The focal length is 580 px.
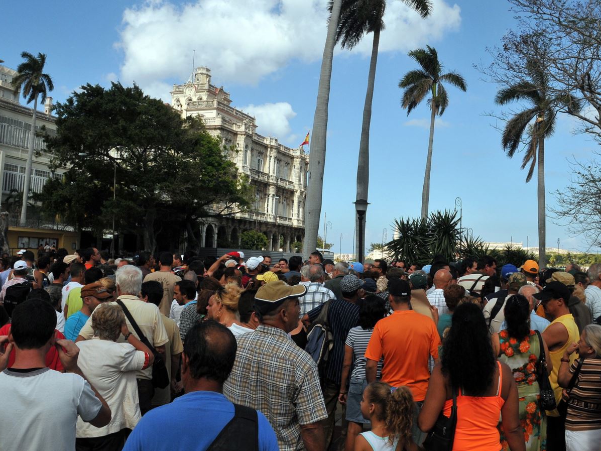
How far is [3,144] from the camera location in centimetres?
4581

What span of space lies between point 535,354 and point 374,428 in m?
1.30

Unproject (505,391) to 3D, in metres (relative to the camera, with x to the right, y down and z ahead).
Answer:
(1.22, 0.99, 3.42)

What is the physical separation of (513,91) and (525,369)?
2512cm

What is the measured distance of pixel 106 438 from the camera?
3.97m

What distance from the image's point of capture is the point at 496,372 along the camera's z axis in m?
3.39

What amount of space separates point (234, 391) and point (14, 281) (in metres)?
5.76

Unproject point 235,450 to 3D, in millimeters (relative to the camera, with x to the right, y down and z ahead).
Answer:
(-229, 790, 2043)

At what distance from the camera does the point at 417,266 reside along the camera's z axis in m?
16.8

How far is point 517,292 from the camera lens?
5965 mm

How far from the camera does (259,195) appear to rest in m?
65.4

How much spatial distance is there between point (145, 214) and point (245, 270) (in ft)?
90.1

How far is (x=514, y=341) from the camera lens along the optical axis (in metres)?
4.13

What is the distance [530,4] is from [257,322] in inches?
495

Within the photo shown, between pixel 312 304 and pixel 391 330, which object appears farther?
pixel 312 304

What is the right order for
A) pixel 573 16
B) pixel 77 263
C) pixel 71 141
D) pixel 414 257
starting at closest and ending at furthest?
pixel 77 263 → pixel 573 16 → pixel 414 257 → pixel 71 141

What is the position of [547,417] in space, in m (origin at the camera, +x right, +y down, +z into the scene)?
(2.01, 1.56, 4.67)

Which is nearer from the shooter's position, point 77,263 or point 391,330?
point 391,330

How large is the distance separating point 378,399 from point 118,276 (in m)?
2.40

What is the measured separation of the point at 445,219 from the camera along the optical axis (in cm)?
1820

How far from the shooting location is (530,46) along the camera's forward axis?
14.5m

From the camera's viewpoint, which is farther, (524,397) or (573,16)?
(573,16)

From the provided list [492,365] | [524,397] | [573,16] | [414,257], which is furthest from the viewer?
[414,257]
